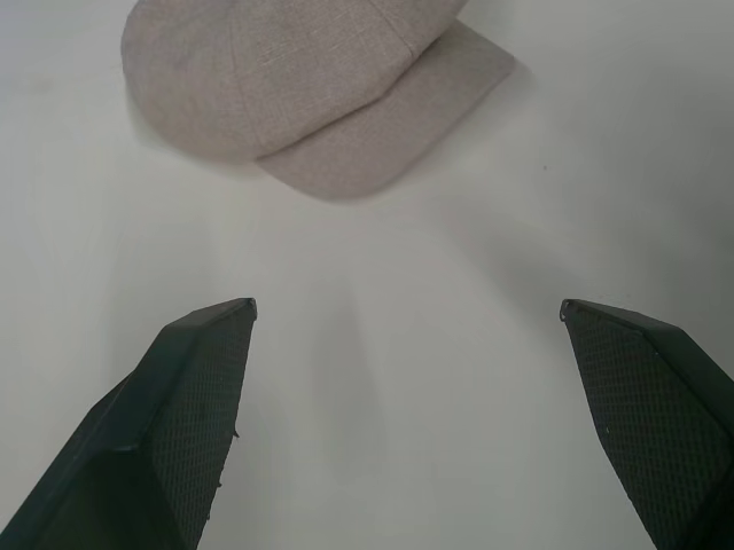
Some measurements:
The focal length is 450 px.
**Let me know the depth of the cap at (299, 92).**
20.6 cm

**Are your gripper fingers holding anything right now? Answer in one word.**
No

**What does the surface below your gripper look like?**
It is a smooth, plain white surface with some soft shadows on it.

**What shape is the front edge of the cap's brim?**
The front edge of the brim is curved.

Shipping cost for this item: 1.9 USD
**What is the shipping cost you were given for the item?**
The shipping cost is 1.9 USD.

